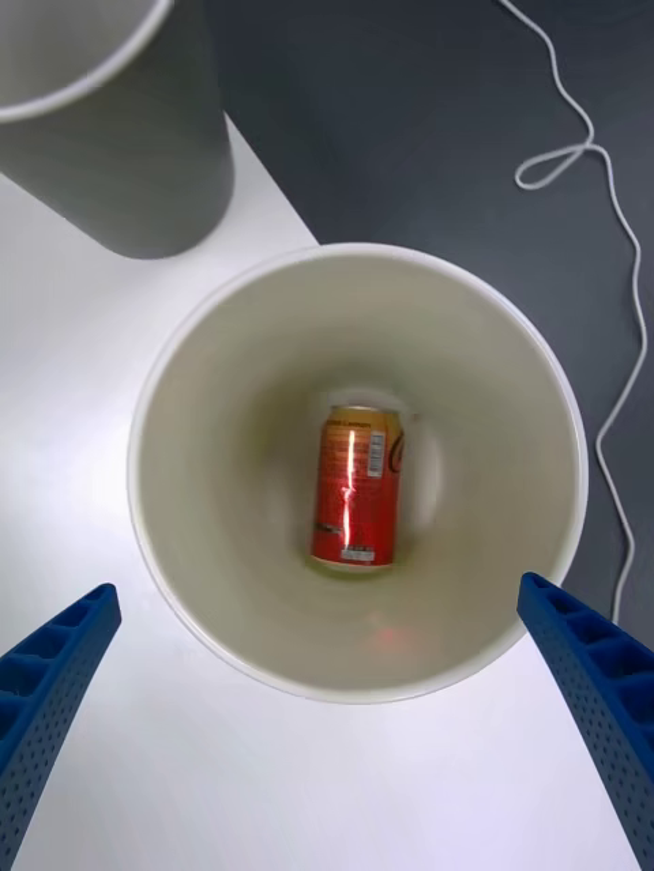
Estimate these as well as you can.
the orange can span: 11.6cm
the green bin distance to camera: 31.4cm
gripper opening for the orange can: 6.0cm
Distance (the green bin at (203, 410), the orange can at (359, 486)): 13.1cm
